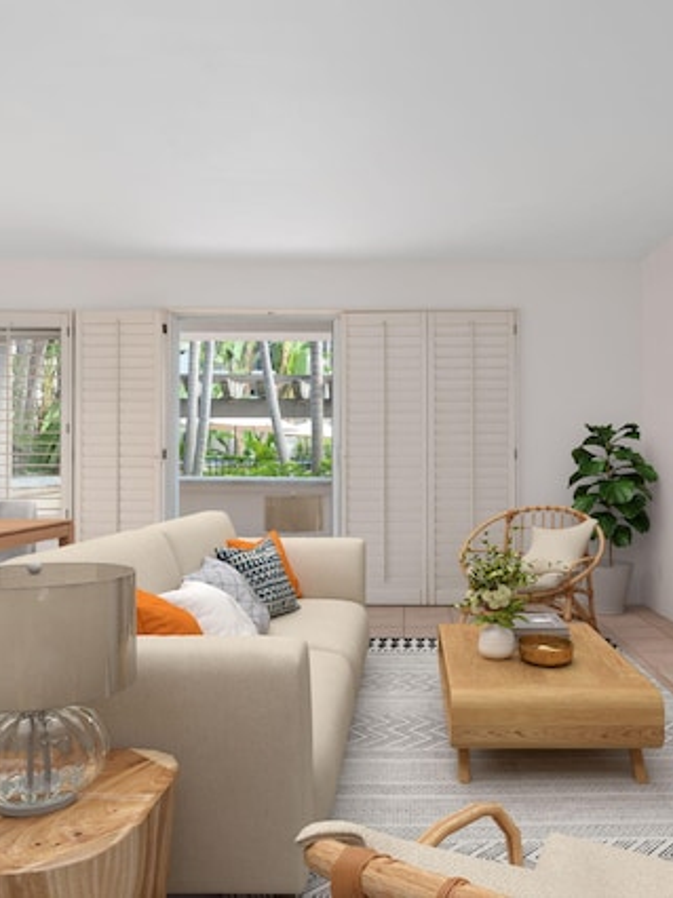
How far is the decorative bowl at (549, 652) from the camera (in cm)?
302.0
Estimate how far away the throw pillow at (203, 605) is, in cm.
279.3
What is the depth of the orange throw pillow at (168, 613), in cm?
223.6
